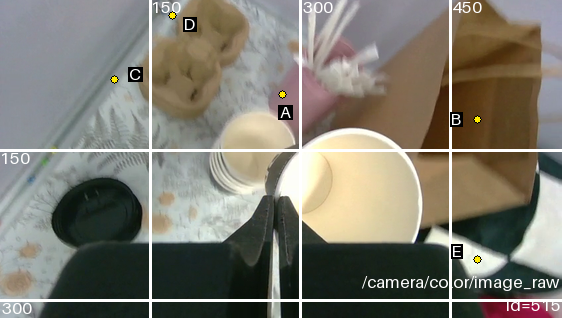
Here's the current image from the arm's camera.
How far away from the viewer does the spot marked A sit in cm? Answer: 48.9
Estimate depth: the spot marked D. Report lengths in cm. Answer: 52.6
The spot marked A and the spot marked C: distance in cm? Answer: 27.6
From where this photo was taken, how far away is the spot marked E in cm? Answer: 46.2
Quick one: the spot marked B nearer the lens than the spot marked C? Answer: yes
